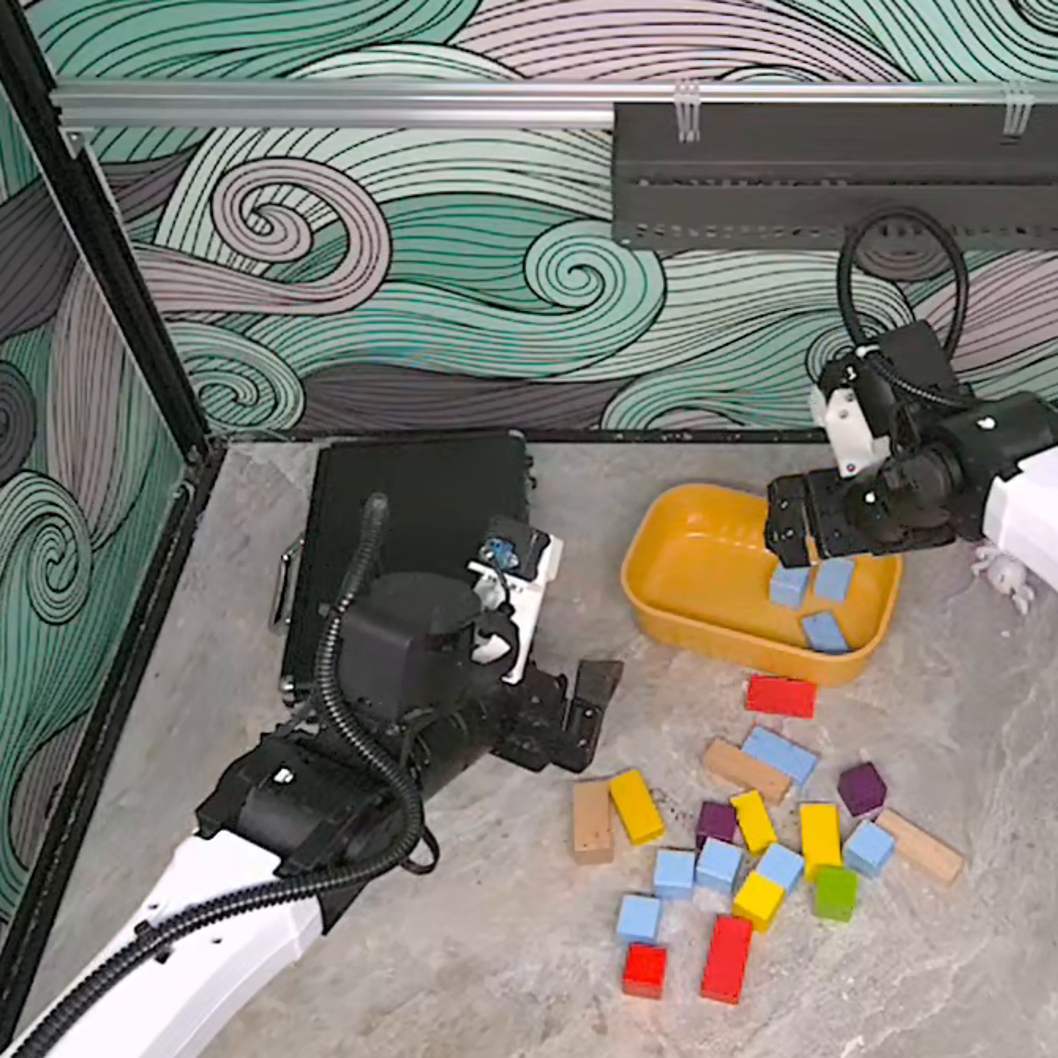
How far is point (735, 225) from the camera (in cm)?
105.7
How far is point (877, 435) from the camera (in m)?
0.752
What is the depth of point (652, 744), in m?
0.999
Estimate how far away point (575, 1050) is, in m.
0.834
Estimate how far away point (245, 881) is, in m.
0.502
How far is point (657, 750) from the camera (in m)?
0.997
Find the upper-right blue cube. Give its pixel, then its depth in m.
(870, 847), 0.913 m
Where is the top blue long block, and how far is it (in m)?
(780, 752), 0.980 m
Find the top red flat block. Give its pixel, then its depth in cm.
(766, 697), 103.9 cm
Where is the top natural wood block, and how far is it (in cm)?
(727, 758), 98.2 cm
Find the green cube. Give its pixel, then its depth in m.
(834, 894), 0.913 m
